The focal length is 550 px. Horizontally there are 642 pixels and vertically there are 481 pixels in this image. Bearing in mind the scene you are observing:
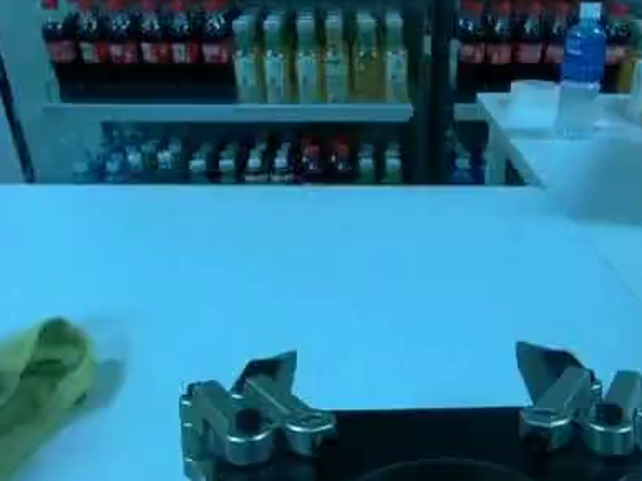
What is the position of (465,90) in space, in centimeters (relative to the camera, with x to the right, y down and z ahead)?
(36.7, -38.0, 135.9)

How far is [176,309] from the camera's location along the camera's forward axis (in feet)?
1.648

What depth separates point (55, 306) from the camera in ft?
1.646

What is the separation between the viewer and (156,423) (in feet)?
1.202

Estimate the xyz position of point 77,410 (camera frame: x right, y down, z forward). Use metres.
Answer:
(-0.155, 0.110, 0.376)

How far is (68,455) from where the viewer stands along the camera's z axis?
339 millimetres

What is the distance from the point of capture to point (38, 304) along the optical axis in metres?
0.504

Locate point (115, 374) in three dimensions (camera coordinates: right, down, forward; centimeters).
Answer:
(-14.5, 9.6, 41.5)

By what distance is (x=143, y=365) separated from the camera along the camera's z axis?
16.76 inches

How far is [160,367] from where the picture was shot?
1.390 ft

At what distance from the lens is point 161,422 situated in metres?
0.368

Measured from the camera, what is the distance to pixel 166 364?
42.8cm
